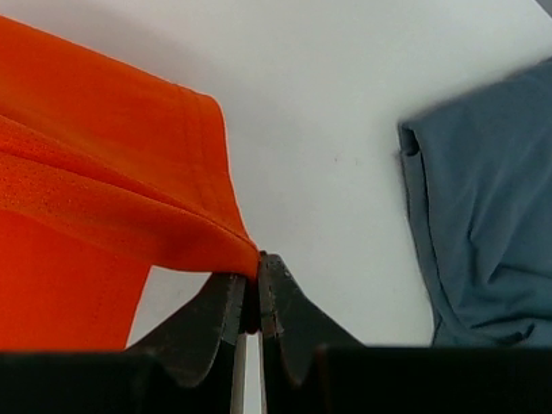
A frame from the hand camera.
How far from the camera would you say the surface at (263, 64) is (centimetres)?
Answer:
I'd estimate 24.3cm.
If I drew a straight line from the surface at (263, 64) to the surface at (440, 365), how long would it be (centimetres)?
Answer:
They're about 22.3cm apart.
how far away is the surface at (422, 0) from the camera in this shot
I need it in centimetres.
Answer:
27.4cm, roughly.
